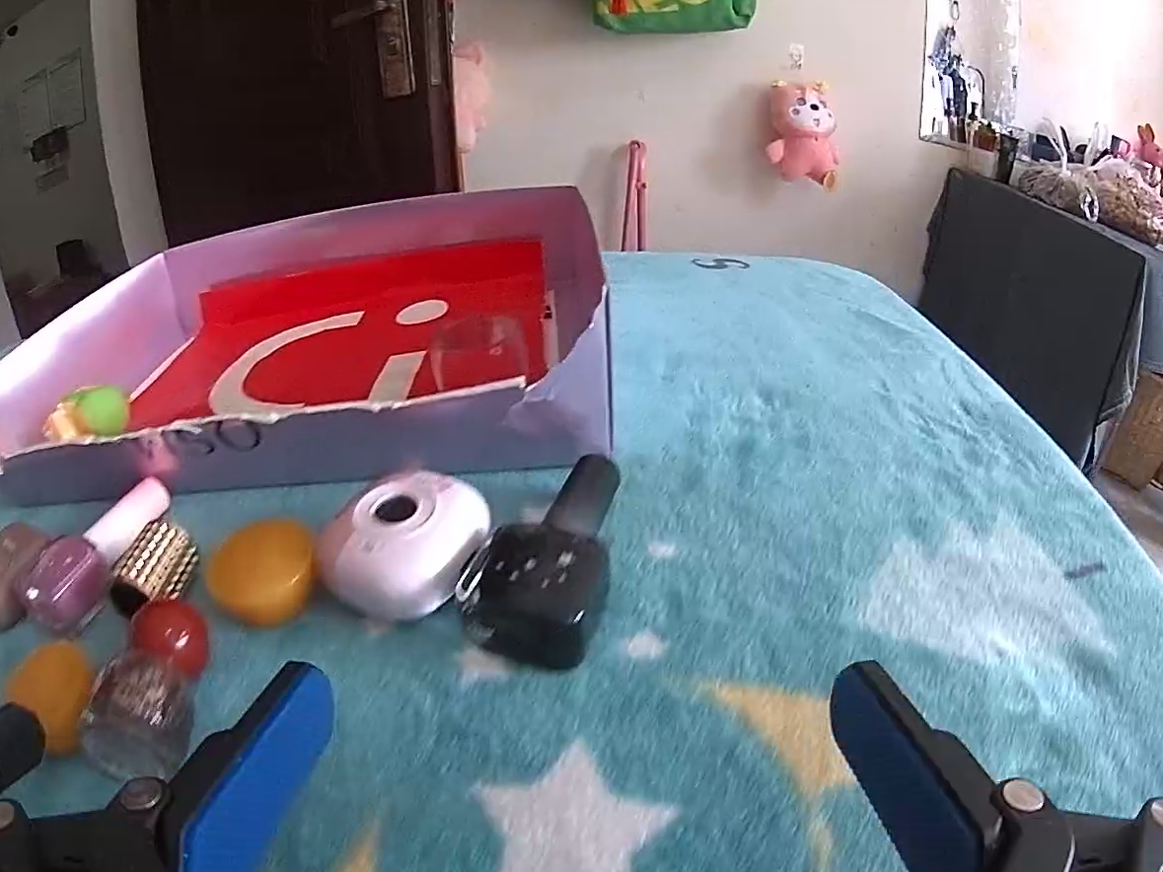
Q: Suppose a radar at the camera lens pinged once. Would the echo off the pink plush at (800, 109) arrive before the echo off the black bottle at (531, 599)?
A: no
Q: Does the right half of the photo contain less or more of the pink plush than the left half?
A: more
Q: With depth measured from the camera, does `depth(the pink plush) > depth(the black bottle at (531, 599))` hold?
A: yes
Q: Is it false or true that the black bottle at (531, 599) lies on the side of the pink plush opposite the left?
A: false
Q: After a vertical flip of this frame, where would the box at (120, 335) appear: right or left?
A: left
